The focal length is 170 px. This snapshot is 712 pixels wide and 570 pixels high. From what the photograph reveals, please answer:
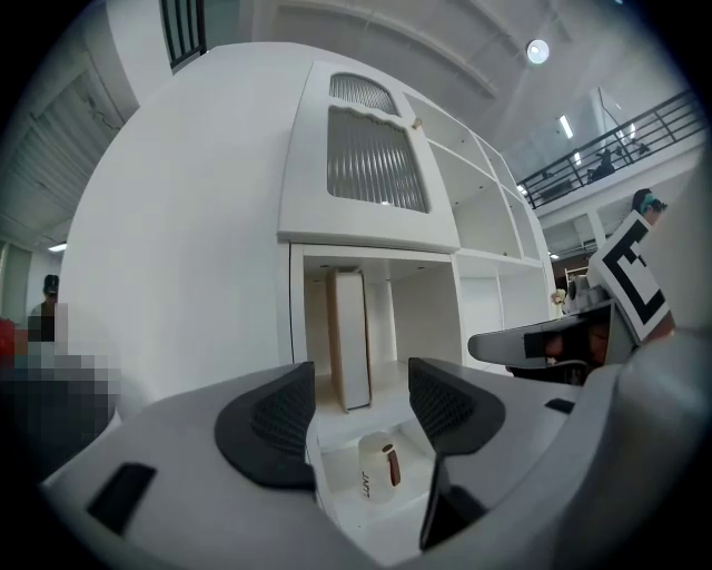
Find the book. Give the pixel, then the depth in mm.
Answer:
[350,338], 239 mm

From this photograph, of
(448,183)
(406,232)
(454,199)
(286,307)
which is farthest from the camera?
(454,199)

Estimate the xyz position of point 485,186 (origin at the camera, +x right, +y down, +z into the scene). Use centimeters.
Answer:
(49.0, -37.2, 50.1)

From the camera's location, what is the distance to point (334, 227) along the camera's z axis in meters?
0.20

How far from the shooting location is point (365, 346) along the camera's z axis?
9.55 inches

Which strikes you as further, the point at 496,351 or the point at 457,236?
the point at 457,236

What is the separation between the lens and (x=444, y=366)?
6.6 cm

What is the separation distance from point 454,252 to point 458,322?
0.13 metres

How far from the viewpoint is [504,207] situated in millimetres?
468

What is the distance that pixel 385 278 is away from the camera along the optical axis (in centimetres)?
40.0

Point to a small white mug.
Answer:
(378, 469)

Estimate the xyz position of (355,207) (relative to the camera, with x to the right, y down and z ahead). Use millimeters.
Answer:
(-3, -101, 214)

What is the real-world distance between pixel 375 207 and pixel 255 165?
0.44m

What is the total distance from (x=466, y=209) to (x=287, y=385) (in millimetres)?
830

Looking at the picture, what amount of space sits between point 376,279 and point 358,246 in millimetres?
183

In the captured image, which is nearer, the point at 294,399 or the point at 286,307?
the point at 294,399

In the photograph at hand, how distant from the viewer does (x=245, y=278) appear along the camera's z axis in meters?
0.35

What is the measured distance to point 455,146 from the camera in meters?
0.61

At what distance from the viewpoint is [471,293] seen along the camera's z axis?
0.65 m
